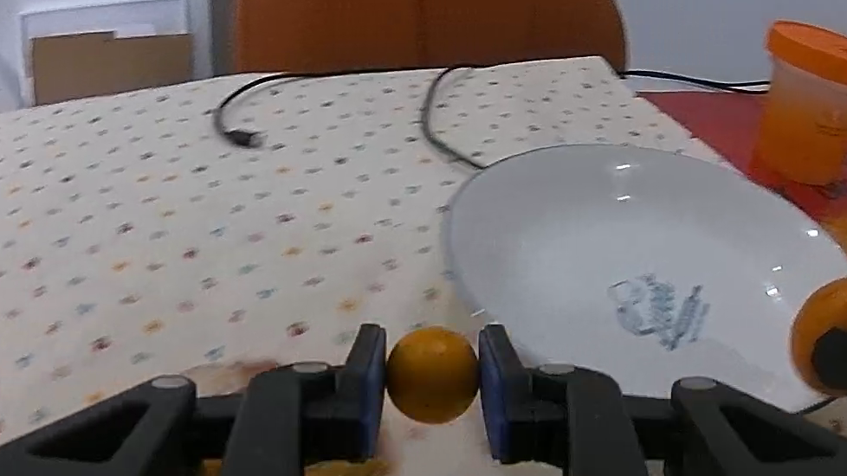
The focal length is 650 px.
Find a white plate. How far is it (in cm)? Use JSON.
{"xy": [647, 267], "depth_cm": 31.5}
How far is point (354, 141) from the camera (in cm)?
42.2
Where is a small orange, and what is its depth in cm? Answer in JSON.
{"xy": [430, 373], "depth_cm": 13.0}
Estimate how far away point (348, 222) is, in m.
0.340
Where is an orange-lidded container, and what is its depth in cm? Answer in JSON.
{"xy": [824, 76], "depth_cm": 38.8}
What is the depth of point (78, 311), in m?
0.259
